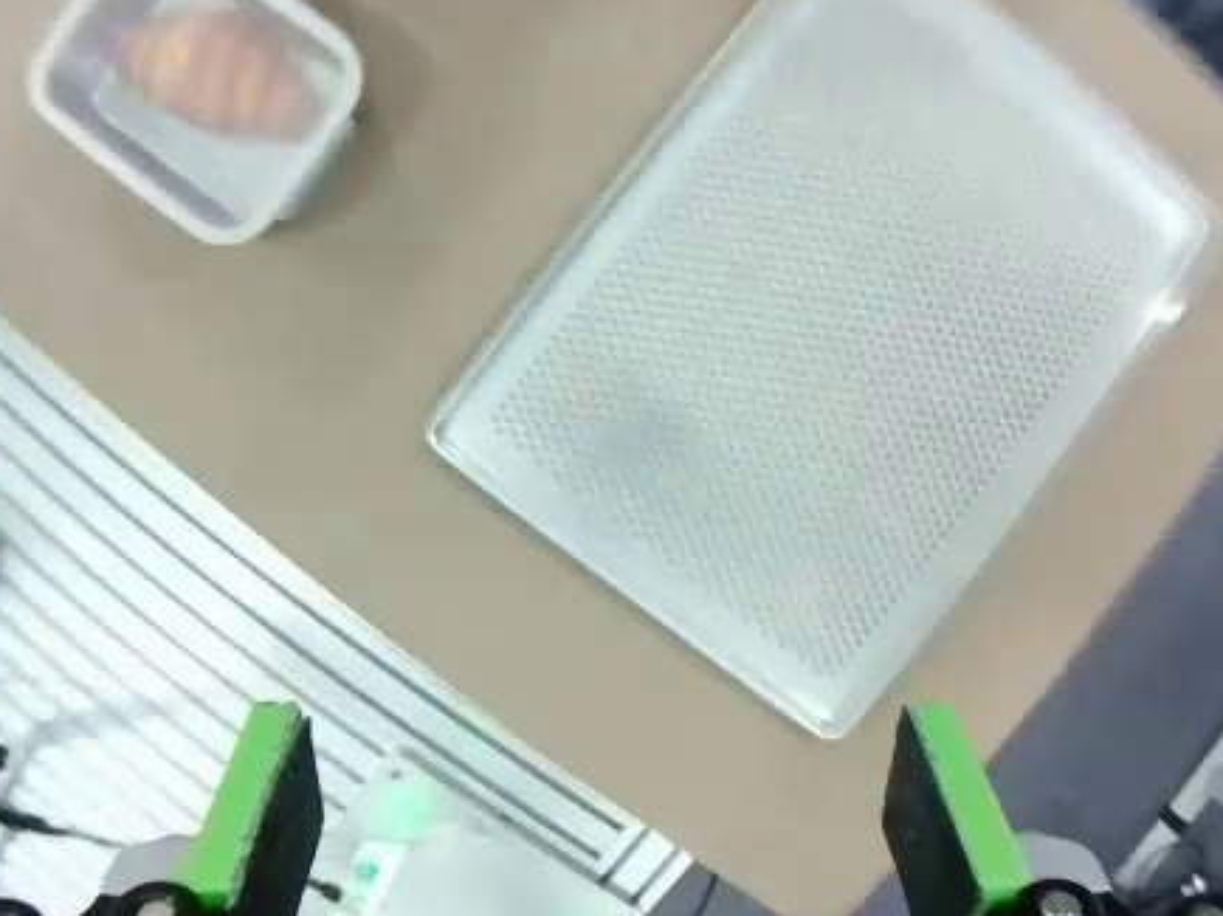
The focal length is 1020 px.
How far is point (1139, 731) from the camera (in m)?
1.519
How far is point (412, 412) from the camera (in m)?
0.583
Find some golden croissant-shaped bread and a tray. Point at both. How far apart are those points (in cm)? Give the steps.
Golden croissant-shaped bread: pixel (215, 69), depth ≈ 52.2 cm
Tray: pixel (829, 331), depth ≈ 57.2 cm
Difference across the image ≈ 37.7 cm
Depth difference = 57.2 - 52.2 = 5.0 cm
Straight-line distance = √(difference across the image² + depth difference²) = √(37.7² + 5.0²) = 38.0 cm
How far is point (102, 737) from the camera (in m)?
0.750
